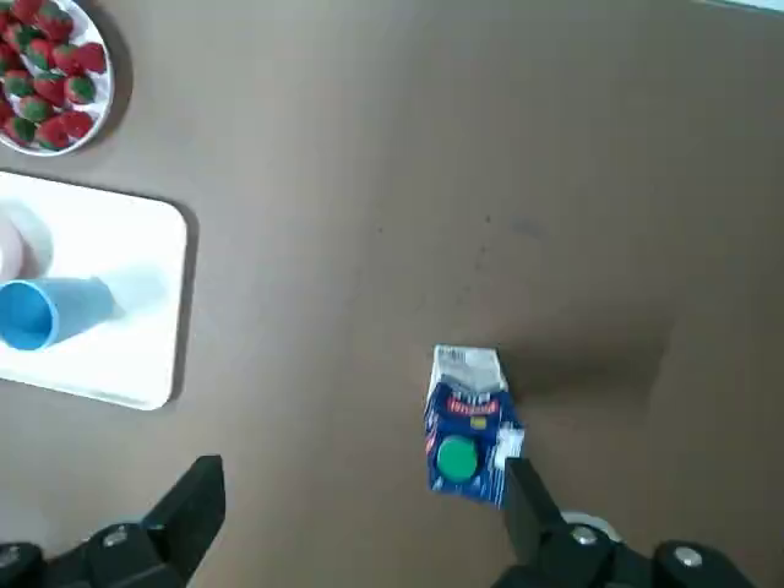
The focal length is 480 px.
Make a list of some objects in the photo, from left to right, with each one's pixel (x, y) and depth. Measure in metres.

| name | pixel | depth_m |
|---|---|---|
| red strawberry | [34, 109] | 0.529 |
| blue plastic cup | [39, 314] | 0.551 |
| red strawberry | [39, 52] | 0.518 |
| red strawberry | [50, 86] | 0.525 |
| red strawberry | [52, 134] | 0.538 |
| red strawberry | [64, 56] | 0.517 |
| red strawberry | [76, 123] | 0.536 |
| red strawberry | [79, 90] | 0.525 |
| white plate | [85, 30] | 0.523 |
| red strawberry | [91, 56] | 0.521 |
| white tray | [137, 246] | 0.569 |
| blue milk carton | [472, 425] | 0.398 |

